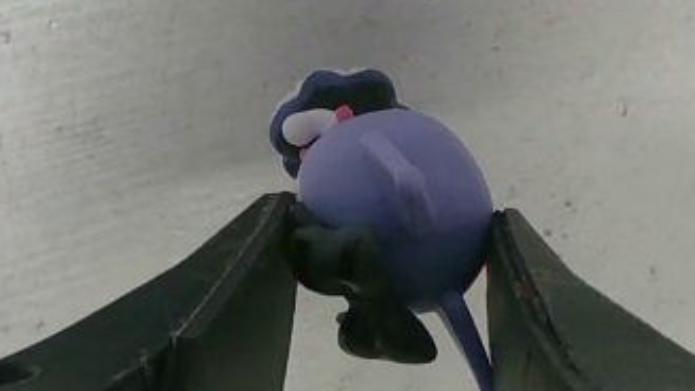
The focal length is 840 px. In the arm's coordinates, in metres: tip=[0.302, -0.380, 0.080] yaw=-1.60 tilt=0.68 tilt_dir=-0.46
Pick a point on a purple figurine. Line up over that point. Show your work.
Purple figurine: pixel (392, 185)
Going straight down, the gripper lands at: (390, 222)
Gap right in the picture ≈ -0.003 m
Gap up in the picture ≈ 0.012 m
Picture right, in the arm's axes = (cos(yaw), sin(yaw)) = (cos(-1.60), sin(-1.60)) = (-0.029, -1.000)
Picture up, in the arm's axes = (-sin(yaw), cos(yaw)) = (1.000, -0.029)
Move = gap right × picture right + gap up × picture up = -0.003 × (-0.029, -1.000) + 0.012 × (1.000, -0.029) = (0.012, 0.003) m
New position = tip + move = (0.302, -0.380) + (0.012, 0.003) = (0.314, -0.377) m
Distance to move = √(0.012² + 0.003²) = 0.012 m
Lined up already (within 0.02 m)? 0.012 < 0.02, so yes
